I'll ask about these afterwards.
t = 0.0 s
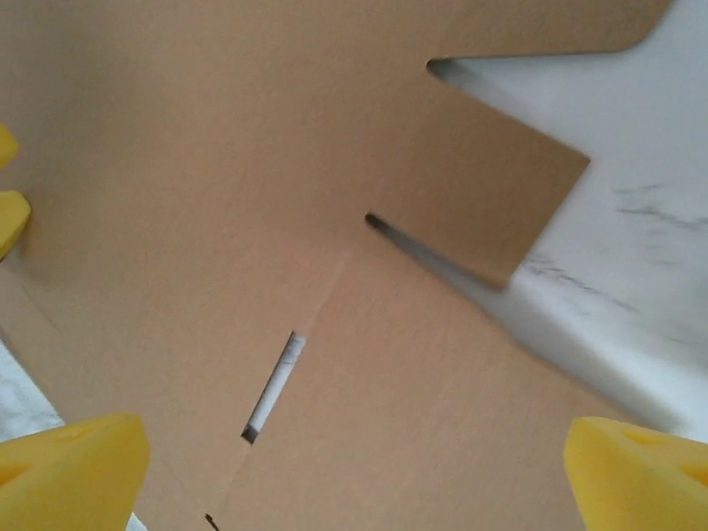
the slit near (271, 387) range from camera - 0.181 metres
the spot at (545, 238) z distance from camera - 0.125 metres
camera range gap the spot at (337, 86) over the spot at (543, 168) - 0.030 metres
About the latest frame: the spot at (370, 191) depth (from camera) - 0.151 metres
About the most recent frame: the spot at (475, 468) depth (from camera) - 0.141 metres
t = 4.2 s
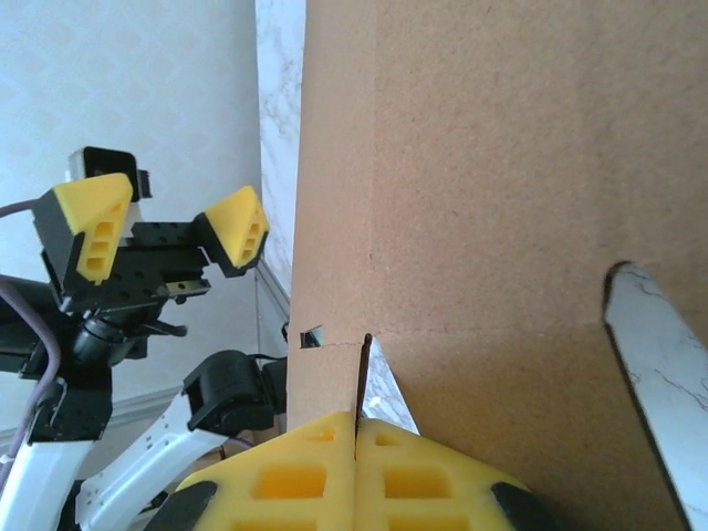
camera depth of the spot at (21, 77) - 0.519 metres
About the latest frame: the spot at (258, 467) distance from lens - 0.069 metres
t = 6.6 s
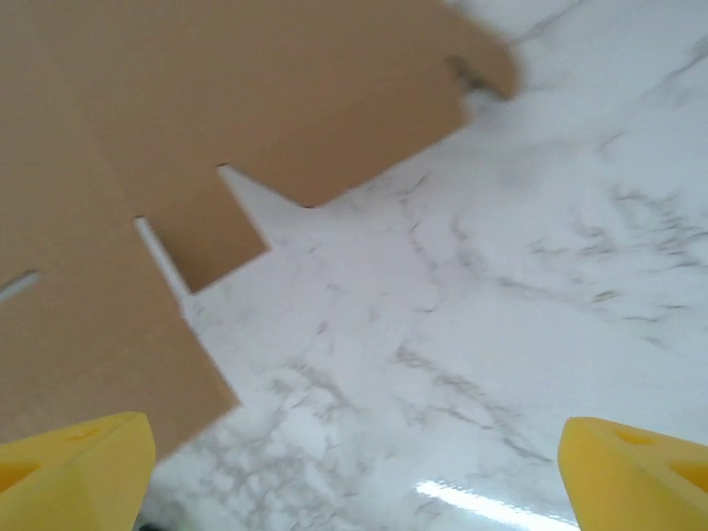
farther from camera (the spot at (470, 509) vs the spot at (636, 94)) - the spot at (470, 509)
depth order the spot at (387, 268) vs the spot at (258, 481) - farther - the spot at (258, 481)
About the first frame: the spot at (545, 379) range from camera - 0.128 metres
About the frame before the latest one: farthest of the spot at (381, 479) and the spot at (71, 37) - the spot at (71, 37)
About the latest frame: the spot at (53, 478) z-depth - 0.066 metres
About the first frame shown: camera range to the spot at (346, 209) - 0.156 metres
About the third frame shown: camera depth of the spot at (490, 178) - 0.296 metres
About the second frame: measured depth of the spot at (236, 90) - 0.634 metres
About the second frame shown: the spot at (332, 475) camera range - 0.066 metres
